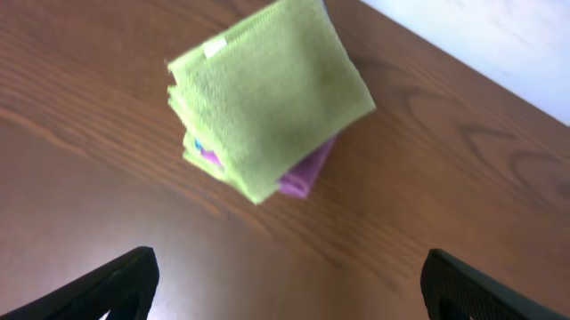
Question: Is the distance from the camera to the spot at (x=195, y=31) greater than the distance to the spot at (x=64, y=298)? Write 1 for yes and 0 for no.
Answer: 1

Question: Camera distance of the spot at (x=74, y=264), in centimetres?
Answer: approx. 29.4 centimeters

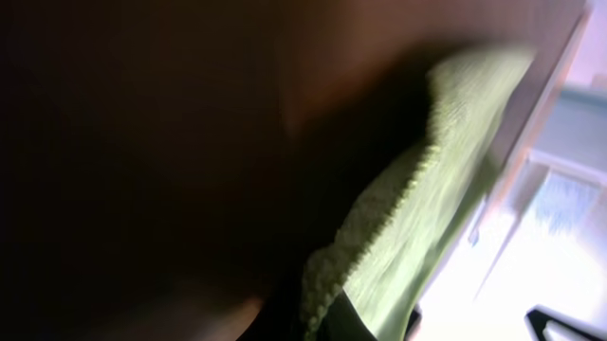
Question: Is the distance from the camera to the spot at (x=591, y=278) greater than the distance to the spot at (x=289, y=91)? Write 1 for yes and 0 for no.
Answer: 1

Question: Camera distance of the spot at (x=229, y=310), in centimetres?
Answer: approx. 8.5 centimeters

